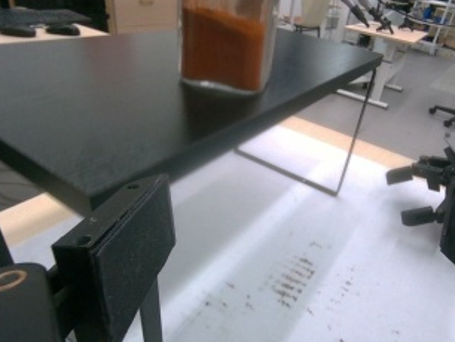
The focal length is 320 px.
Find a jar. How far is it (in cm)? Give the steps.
Position in the image: (228, 40)
Edge pixels: (182, 40), (272, 40)
Apparent size = 272 − 182 = 90 px
Real size ≈ 5.7 cm
Depth = focal length × real size ÷ apparent size = 320 × 5.7 ÷ 90 = 20.3 cm
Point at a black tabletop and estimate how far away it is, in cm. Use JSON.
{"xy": [92, 101], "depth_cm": 17.2}
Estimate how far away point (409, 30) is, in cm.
293.5
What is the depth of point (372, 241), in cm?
43.6
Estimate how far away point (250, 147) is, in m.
0.601
